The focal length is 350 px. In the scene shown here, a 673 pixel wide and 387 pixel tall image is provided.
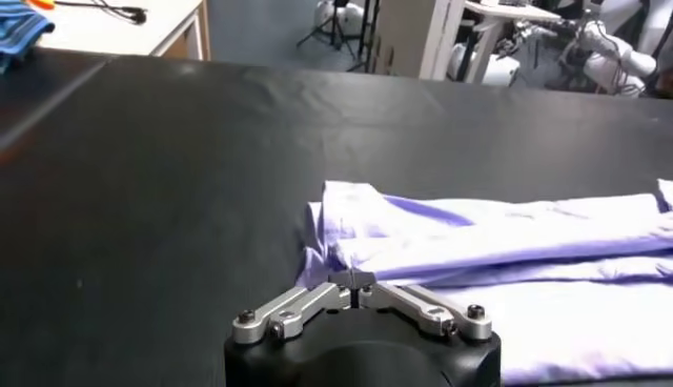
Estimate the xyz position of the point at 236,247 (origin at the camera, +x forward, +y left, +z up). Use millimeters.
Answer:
(287, 84, -44)

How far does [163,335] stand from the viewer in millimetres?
223

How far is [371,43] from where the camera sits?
2183 millimetres

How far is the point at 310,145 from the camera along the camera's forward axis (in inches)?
16.52

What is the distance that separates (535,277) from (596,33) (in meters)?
1.692

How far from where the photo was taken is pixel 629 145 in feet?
1.723

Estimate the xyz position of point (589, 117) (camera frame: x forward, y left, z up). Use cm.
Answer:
(59.3, -43.7, 13.4)

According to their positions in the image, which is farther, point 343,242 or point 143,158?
point 143,158

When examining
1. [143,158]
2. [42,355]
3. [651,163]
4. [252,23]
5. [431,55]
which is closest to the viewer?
[42,355]

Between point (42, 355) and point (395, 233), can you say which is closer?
point (42, 355)

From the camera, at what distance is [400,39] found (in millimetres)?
1526

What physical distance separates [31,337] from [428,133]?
0.448 metres

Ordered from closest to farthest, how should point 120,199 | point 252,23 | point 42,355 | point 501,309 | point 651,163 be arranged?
point 42,355
point 501,309
point 120,199
point 651,163
point 252,23

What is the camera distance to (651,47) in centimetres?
156.0

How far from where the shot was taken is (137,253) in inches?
10.62

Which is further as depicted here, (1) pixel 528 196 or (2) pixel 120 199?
(1) pixel 528 196

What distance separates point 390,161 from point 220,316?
259 mm

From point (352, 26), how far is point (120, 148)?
11.698 ft

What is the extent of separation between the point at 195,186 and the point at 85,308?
0.140 meters

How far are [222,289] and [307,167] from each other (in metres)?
0.172

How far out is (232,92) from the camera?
503 mm

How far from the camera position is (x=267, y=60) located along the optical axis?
2843mm

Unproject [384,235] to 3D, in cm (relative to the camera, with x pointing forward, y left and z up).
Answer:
(29.3, -4.0, -3.4)
